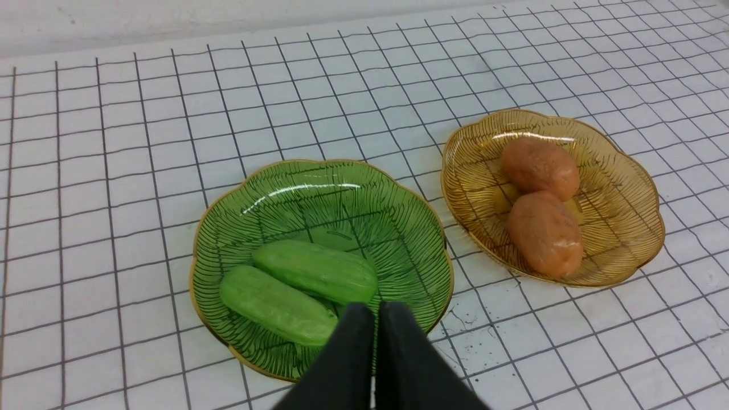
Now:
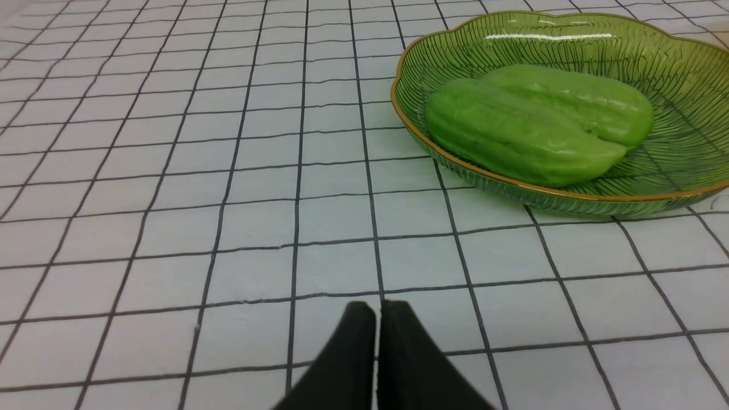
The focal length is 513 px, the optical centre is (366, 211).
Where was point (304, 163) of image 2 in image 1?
[125, 344]
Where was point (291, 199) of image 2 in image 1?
[120, 390]
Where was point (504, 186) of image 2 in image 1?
[277, 372]
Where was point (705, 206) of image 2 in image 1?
hidden
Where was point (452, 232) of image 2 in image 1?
[246, 399]
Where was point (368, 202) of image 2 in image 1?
[182, 382]
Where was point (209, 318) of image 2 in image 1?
out of view
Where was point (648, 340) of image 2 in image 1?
out of view
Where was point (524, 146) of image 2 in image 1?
[290, 333]
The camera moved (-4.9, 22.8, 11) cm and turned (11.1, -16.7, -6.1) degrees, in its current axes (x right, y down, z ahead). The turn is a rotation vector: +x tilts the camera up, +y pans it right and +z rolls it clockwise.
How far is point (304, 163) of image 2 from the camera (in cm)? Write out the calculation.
Match in image 1: (125, 344)
Lens distortion: small
With the camera's turn undone = (125, 344) rotated by (-11.1, 16.7, 6.1) degrees = (263, 421)
Shift in y = 421 - 163 = 258 px
Pixels from centre = 421 - 211 = 210 px
Depth = (focal length × move down - pixels from centre × move ahead) / shift = (513 × 22.8 - 210 × 11) / 258 = (11696.4 - 2310) / 258 = 9386.4 / 258 = 36.4 cm
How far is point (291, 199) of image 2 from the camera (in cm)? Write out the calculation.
Match in image 1: (120, 390)
Lens distortion: small
With the camera's turn undone = (120, 390) rotated by (-11.1, 16.7, 6.1) degrees = (251, 467)
Shift in y = 467 - 199 = 268 px
Pixels from centre = 467 - 211 = 256 px
Depth = (focal length × move down - pixels from centre × move ahead) / shift = (513 × 22.8 - 256 × 11) / 268 = (11696.4 - 2816) / 268 = 8880.4 / 268 = 33.1 cm
